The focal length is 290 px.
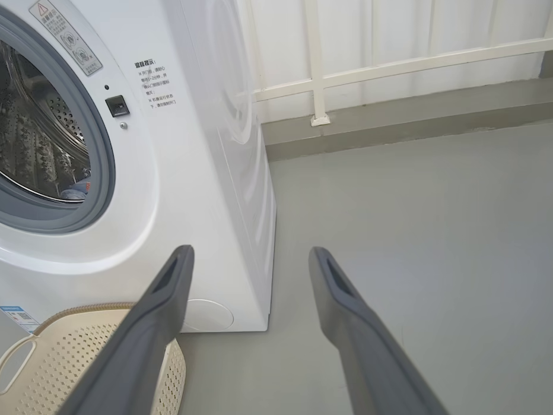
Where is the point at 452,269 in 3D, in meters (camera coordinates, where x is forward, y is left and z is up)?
(0.611, -0.340, -0.120)

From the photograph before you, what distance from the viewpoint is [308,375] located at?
48.5 cm

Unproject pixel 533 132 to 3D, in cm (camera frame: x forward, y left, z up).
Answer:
(97.1, -79.0, 23.2)

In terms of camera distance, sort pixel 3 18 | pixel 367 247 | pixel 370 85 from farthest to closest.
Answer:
1. pixel 370 85
2. pixel 367 247
3. pixel 3 18

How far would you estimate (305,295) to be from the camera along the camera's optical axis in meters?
0.614

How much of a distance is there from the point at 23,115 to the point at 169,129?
462mm

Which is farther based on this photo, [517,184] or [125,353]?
[517,184]

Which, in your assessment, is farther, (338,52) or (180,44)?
(338,52)

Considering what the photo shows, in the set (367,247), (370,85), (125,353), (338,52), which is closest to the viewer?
(125,353)

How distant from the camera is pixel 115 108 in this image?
312 millimetres

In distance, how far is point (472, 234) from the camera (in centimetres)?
67.8

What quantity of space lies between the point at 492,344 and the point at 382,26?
0.952 metres

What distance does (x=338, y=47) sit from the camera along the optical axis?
1.034 m

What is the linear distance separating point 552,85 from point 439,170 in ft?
1.911

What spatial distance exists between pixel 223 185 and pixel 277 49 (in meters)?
0.854

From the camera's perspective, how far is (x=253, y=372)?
1.646 ft

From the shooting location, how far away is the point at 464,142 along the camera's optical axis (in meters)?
0.997

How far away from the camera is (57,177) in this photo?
52.2 cm

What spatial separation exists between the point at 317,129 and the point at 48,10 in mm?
934

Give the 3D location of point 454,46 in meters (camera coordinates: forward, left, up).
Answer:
(1.017, -0.582, 0.530)

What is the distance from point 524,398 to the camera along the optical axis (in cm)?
41.8

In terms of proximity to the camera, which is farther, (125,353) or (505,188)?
(505,188)

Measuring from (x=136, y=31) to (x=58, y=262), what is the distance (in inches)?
16.48
